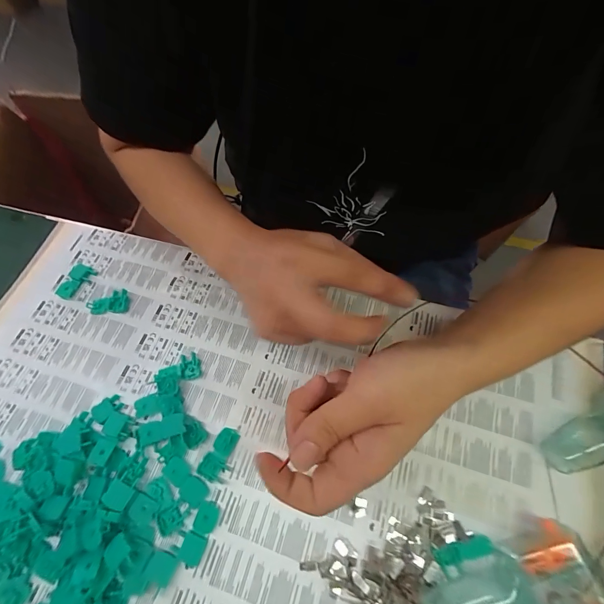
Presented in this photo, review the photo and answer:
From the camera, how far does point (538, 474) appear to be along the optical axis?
0.263 metres

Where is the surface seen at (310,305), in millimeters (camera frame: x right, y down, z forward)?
(5, 2, 204)

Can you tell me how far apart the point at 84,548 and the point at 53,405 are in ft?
0.439

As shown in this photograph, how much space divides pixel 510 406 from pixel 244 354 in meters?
0.249

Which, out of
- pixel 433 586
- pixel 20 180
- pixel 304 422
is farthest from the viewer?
pixel 20 180

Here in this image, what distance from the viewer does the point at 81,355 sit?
1.089ft

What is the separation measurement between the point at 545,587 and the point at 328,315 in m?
0.233

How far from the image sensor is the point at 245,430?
0.293 metres

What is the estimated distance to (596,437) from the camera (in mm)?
262

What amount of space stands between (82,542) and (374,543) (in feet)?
0.732

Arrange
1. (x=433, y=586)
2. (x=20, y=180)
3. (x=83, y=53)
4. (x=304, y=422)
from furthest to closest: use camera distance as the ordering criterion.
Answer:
(x=20, y=180)
(x=83, y=53)
(x=433, y=586)
(x=304, y=422)

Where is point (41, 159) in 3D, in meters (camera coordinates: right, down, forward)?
(-0.730, -0.398, 0.903)

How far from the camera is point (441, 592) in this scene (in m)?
0.231

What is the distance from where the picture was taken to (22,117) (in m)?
0.853

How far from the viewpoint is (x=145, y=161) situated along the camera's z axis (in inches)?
13.54

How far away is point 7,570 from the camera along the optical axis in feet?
0.814

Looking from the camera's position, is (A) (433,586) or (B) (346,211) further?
(B) (346,211)

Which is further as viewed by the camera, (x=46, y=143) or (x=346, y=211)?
(x=46, y=143)

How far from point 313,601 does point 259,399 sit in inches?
6.02

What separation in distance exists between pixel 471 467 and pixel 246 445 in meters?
0.192

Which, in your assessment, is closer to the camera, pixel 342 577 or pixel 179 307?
pixel 342 577

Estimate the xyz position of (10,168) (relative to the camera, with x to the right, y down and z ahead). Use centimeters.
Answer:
(-75.1, -34.4, 83.2)

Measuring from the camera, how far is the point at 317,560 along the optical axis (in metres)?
0.248
